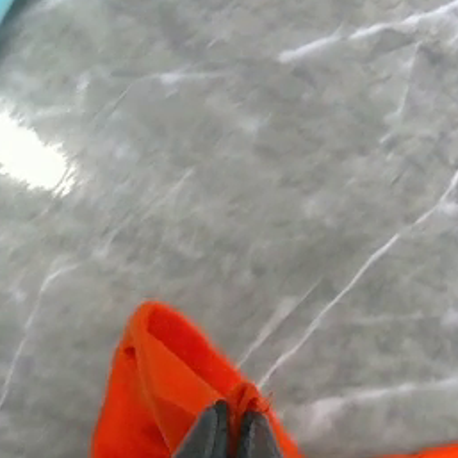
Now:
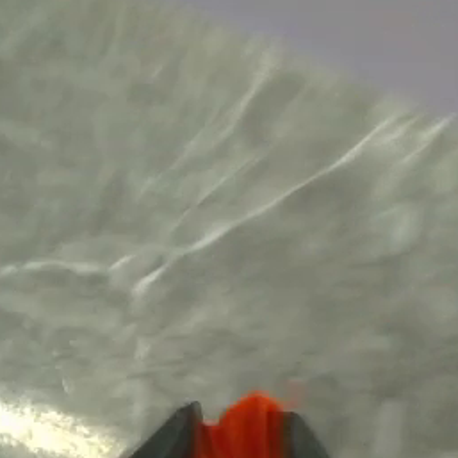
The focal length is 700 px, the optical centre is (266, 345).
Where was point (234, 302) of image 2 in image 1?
out of view
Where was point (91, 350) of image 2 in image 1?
out of view
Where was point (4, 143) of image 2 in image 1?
out of view
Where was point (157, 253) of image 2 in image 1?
out of view
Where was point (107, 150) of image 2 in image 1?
out of view
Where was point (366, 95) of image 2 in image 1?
out of view
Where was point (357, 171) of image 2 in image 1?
out of view
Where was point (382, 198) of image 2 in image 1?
out of view
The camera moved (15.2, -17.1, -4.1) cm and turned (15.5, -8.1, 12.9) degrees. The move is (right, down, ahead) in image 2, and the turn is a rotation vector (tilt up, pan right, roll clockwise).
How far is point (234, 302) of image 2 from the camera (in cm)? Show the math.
Match in image 1: out of view, so can't triangulate
Estimated depth ≈ 35.5 cm
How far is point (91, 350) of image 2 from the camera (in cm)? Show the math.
Match in image 1: out of view, so can't triangulate
Estimated depth ≈ 33.6 cm
